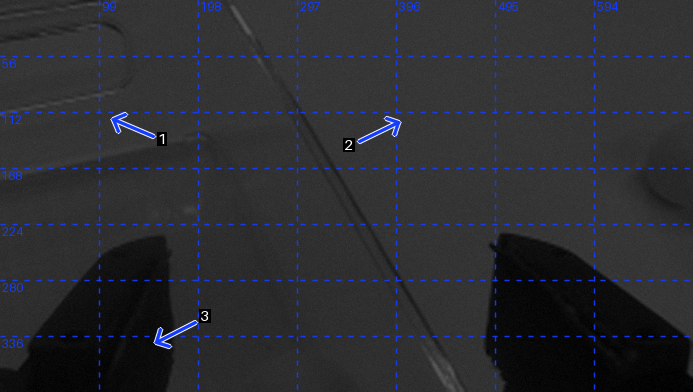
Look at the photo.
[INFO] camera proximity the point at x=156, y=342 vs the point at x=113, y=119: The point at x=156, y=342
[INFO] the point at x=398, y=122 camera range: 30 cm
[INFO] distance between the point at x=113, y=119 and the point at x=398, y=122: 14 cm
